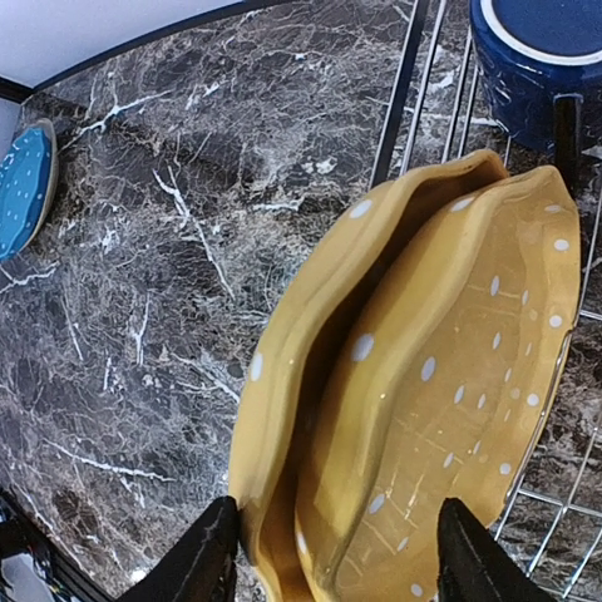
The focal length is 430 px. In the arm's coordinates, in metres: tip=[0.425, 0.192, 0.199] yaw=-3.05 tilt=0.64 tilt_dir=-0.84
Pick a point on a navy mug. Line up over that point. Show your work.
Navy mug: at (558, 59)
Where the gripper would land: (338, 519)
Gap right in the image ≈ 0.067 m
Gap up in the image ≈ 0.151 m
Image right, in the arm's axes = (cos(yaw), sin(yaw)) = (cos(-3.05), sin(-3.05)) = (-0.996, -0.091)
Image up, in the arm's axes = (-sin(yaw), cos(yaw)) = (0.091, -0.996)
Move = gap right × image right + gap up × image up = 0.067 × (-0.996, -0.091) + 0.151 × (0.091, -0.996) = (-0.053, -0.156) m
Goal = tip + move = (0.425, 0.192) + (-0.053, -0.156) = (0.372, 0.036) m
Distance to move = √((-0.053)² + (-0.156)²) = 0.165 m
Lined up already (within 0.02 m)? 0.165 ≥ 0.02, so no
